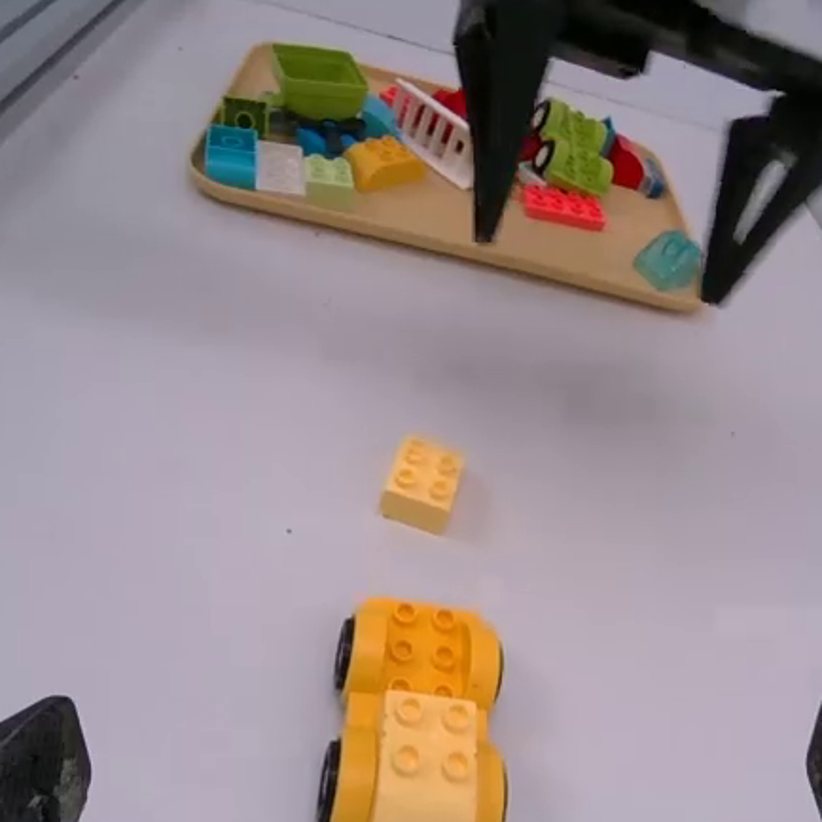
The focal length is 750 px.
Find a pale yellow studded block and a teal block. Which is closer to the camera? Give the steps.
Pale yellow studded block: pixel (425, 478), depth ≈ 34.0 cm
Teal block: pixel (667, 264), depth ≈ 53.7 cm
Depths: 34.0 < 53.7
Closer to the camera: pale yellow studded block
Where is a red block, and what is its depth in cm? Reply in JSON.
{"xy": [546, 203], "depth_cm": 56.4}
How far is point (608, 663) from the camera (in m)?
0.322
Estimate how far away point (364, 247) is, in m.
0.487
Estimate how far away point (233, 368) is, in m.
0.383
